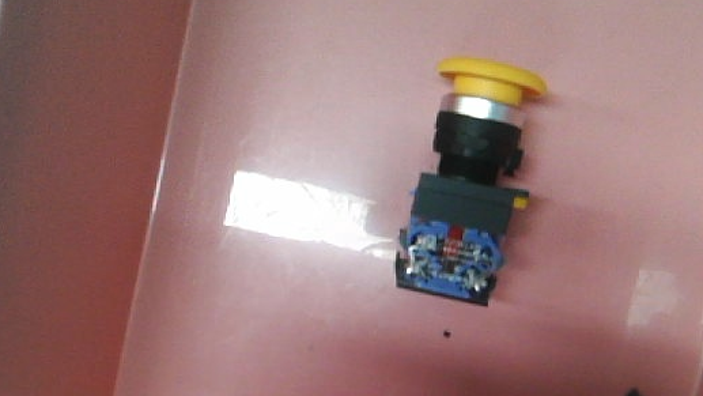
Question: Sliding the camera sideways to centre the yellow cap seen at <484, 78>, which way should it move, left or right? Answer in JSON.
Answer: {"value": "right"}

Question: After flipping this image so left swaps with right, is the yellow cap seen at <484, 78> on the left or right? Answer in JSON.
Answer: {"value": "left"}

